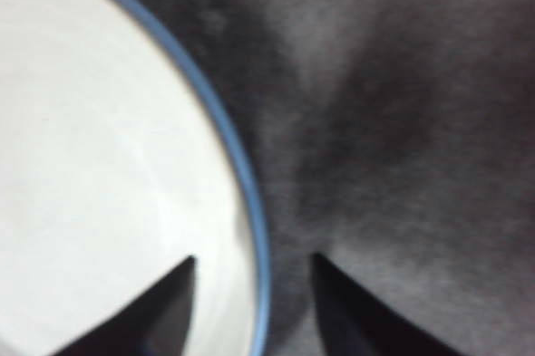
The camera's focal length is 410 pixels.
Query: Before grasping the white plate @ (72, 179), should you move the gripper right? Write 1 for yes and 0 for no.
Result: 0
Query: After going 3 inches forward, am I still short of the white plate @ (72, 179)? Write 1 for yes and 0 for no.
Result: 0
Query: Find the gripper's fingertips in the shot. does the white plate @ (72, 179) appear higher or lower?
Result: higher
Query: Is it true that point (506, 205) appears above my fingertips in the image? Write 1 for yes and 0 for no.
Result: 1
